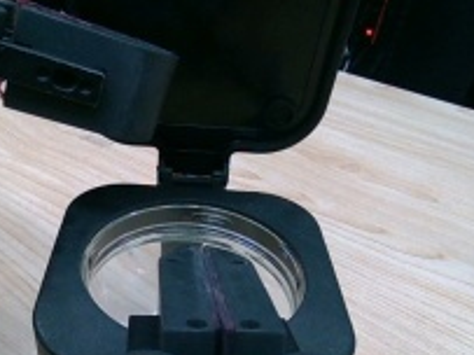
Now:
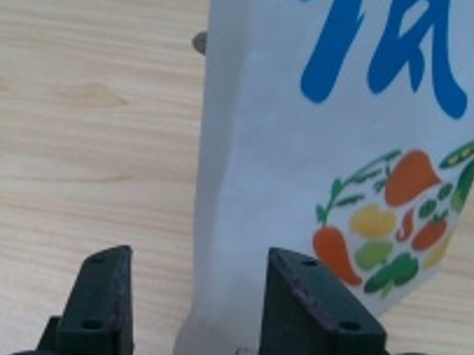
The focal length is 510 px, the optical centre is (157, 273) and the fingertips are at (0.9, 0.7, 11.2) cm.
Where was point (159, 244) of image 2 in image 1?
out of view
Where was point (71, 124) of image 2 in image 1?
out of view
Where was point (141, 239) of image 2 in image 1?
out of view
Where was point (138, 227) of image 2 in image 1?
out of view
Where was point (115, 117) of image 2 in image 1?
out of view
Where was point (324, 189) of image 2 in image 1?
out of view
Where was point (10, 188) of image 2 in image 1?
[464, 290]
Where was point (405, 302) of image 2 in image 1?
out of view
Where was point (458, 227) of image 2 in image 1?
out of view
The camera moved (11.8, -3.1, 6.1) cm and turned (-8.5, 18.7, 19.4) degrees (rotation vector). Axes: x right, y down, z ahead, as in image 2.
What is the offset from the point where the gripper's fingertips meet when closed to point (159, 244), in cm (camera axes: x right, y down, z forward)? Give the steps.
In image 1: out of view, so can't triangulate
Estimated depth ~ 20.1 cm
Right of the camera = (x - centre x) * depth / focal length = (159 - 157) * 20.1 / 510 = 0.1 cm
Down from the camera = (y - centre y) * depth / focal length = (244 - 273) * 20.1 / 510 = -1.1 cm
Offset = (right, down, depth) - fingertips = (0.1, -1.1, 20.1) - (0.9, 0.7, 11.2) = (-0.8, -1.8, 8.9) cm
Would the fingertips close on that exact spot? no
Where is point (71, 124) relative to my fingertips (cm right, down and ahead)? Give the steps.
In image 1: out of view, so can't triangulate
Estimated depth ~ 25.6 cm
Right of the camera = (x - centre x) * depth / focal length = (71 - 157) * 25.6 / 510 = -4.3 cm
Down from the camera = (y - centre y) * depth / focal length = (124 - 273) * 25.6 / 510 = -7.5 cm
Offset = (right, down, depth) - fingertips = (-4.3, -7.5, 25.6) - (0.9, 0.7, 11.2) = (-5.2, -8.2, 14.4) cm
Would the fingertips close on that exact spot? no
